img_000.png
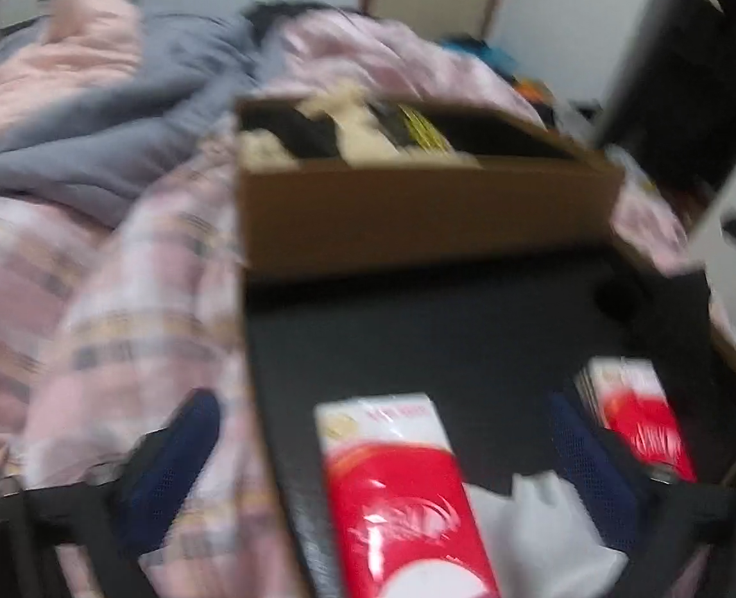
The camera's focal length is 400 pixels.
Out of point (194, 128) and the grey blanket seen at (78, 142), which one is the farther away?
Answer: Probably point (194, 128).
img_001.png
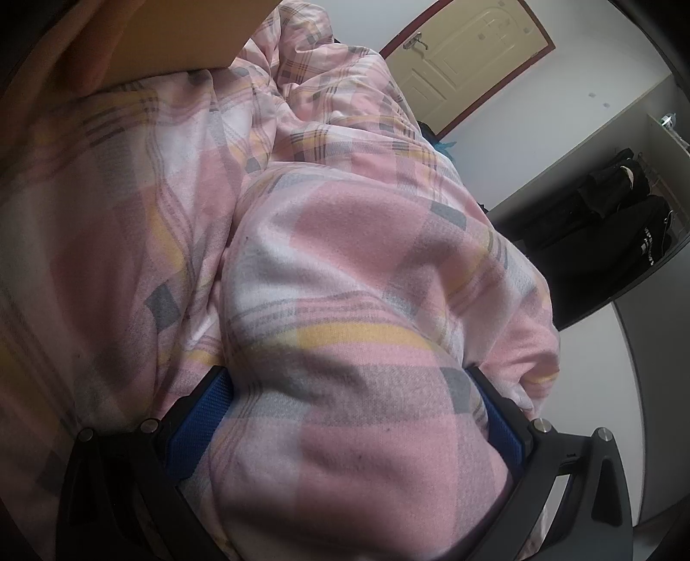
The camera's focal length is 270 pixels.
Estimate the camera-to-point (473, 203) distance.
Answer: 19.1 centimetres.
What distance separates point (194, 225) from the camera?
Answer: The camera is 9.5 centimetres from point (194, 225).
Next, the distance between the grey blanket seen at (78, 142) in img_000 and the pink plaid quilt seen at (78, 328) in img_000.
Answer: 17.3 centimetres
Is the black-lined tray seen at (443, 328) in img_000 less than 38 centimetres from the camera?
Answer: Yes.
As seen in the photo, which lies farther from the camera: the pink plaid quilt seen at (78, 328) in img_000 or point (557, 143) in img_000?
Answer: That's point (557, 143) in img_000.
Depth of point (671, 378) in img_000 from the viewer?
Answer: Roughly 21.4 centimetres.
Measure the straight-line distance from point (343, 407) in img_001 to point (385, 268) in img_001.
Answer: Looks like 4.7 centimetres.
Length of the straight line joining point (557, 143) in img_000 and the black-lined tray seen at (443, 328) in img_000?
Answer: approx 26.0 centimetres
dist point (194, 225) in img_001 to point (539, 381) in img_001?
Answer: It comes to 17.5 centimetres.
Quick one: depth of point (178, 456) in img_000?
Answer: Roughly 8.0 centimetres.
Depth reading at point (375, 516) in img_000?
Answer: 12.8 centimetres from the camera.
